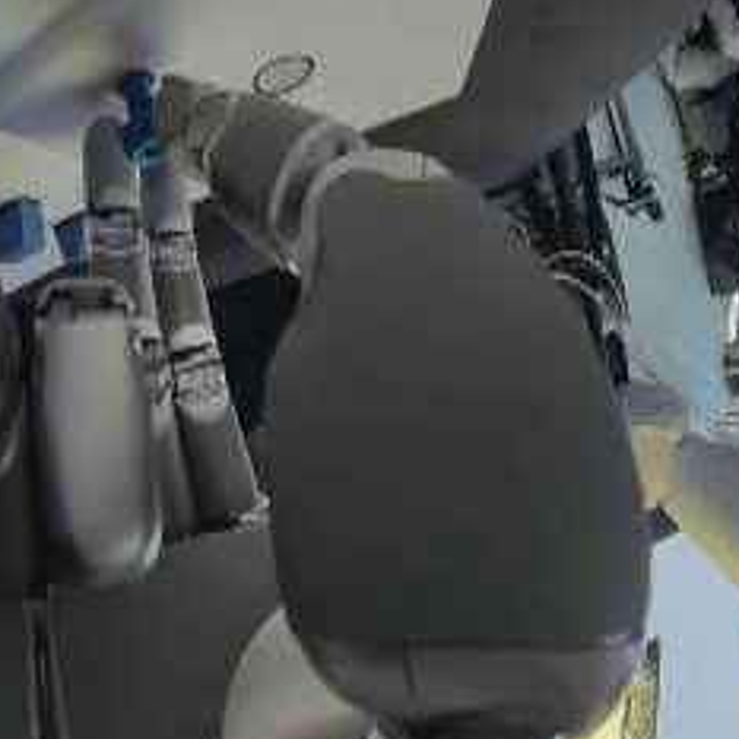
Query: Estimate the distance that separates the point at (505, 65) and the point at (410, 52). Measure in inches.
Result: around 3.6 inches
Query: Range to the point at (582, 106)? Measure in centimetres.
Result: around 34.2 centimetres
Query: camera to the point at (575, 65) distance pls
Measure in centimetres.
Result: around 24.3 centimetres
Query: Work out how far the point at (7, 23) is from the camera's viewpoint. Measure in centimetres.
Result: around 5.9 centimetres
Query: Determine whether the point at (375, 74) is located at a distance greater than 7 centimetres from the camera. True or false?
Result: true
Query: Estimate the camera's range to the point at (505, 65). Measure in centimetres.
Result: around 21.2 centimetres
